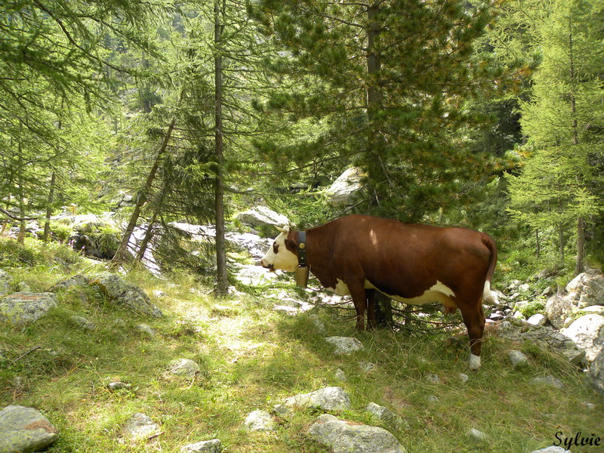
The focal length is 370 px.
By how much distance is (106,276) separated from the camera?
20.4ft

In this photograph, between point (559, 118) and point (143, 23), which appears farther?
point (559, 118)

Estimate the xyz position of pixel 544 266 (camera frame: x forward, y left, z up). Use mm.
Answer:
(18016, -11748, -1918)

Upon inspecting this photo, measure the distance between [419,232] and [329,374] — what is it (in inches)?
100

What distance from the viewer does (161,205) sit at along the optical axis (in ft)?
34.5

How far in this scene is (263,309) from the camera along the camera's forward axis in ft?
25.8

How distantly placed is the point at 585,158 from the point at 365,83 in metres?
13.2

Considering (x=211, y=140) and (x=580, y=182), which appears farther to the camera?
(x=580, y=182)

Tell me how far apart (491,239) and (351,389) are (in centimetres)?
298

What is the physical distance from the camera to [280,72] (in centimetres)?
688

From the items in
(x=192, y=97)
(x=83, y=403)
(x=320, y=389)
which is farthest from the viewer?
(x=192, y=97)

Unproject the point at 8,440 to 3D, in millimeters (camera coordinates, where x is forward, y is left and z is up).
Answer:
(2605, 2053, -1498)

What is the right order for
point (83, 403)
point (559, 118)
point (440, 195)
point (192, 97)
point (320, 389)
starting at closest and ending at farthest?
point (83, 403) → point (320, 389) → point (440, 195) → point (192, 97) → point (559, 118)

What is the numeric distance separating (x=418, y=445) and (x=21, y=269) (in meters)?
7.70

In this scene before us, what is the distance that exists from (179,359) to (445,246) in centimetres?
394

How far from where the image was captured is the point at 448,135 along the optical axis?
6.78 m

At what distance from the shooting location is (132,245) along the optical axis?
41.3ft

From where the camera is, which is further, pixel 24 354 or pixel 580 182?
pixel 580 182

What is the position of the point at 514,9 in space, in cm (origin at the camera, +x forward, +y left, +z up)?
(2992, -1708, 1745)

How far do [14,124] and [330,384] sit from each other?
7.45m

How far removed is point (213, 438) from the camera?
122 inches

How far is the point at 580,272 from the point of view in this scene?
1555 centimetres

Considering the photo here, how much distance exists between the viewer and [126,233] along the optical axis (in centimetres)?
1084
